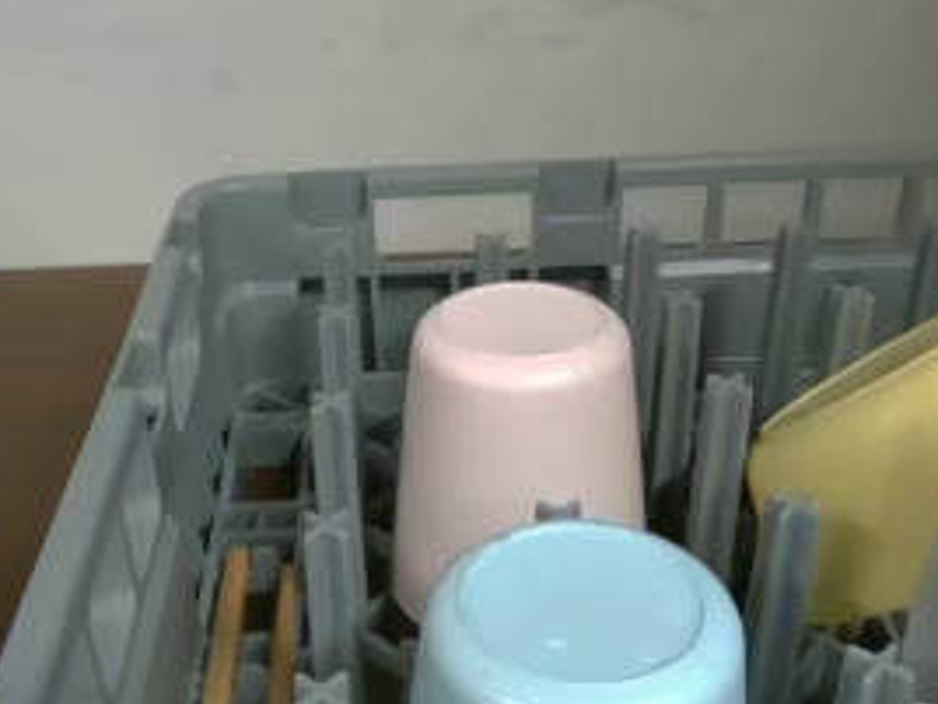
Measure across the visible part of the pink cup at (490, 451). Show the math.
Real size: about 6.2 cm
Edge pixels: (404, 451), (638, 451)
Apparent size = 638 - 404 = 234 px
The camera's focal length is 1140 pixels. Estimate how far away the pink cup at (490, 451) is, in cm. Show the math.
Distance from the camera = focal length * real size / apparent size = 1140 * 6.2 / 234 = 30.2 cm
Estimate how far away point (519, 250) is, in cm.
42.7
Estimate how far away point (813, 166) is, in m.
0.420
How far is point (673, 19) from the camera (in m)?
0.568
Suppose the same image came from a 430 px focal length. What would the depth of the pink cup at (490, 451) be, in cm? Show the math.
Distance from the camera = focal length * real size / apparent size = 430 * 6.2 / 234 = 11.4 cm
